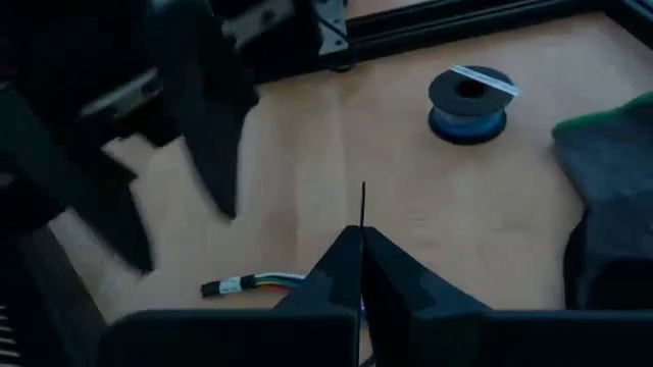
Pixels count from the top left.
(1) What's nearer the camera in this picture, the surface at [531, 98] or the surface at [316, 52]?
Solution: The surface at [531, 98].
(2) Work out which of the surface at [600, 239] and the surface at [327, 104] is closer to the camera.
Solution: The surface at [600, 239].
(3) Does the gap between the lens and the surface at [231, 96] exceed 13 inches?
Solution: No.
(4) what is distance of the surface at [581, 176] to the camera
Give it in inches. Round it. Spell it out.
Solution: Nine inches.
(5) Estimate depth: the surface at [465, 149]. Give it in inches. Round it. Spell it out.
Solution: Eleven inches.
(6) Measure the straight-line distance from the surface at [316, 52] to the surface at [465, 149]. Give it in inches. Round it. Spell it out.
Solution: Eight inches.
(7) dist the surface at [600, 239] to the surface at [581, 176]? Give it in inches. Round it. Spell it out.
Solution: Two inches.
